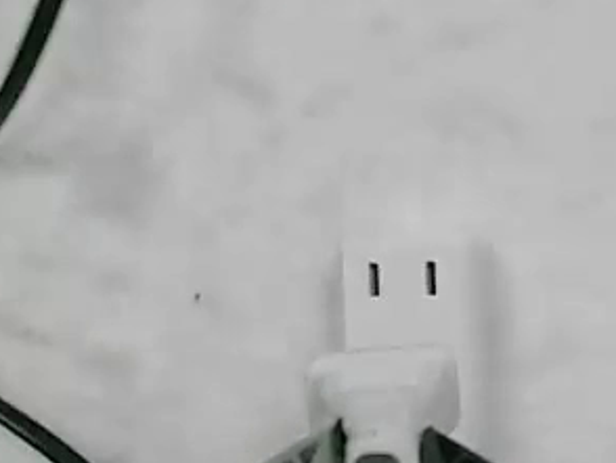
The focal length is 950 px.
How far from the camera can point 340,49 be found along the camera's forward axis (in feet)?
0.655

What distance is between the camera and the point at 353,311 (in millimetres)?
206

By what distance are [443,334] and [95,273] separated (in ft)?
0.269

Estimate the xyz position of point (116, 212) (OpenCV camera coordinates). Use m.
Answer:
(-0.043, -0.004, 0.221)

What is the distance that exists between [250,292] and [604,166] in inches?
3.23

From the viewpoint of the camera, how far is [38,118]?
22.1 centimetres

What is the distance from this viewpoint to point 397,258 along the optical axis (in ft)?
0.666

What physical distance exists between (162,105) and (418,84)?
5.7 cm

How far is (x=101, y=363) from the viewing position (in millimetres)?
229

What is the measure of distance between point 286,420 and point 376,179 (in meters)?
0.060

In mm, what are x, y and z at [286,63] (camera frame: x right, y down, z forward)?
(-4, -35, 204)

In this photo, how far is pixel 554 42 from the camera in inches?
7.36

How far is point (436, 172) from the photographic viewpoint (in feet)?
0.651

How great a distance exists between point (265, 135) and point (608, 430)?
0.097m

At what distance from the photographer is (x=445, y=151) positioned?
0.197m

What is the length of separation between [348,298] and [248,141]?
0.132 ft

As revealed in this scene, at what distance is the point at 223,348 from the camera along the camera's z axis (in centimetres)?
22.0

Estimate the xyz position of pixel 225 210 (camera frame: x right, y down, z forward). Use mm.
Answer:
(-18, -5, 213)
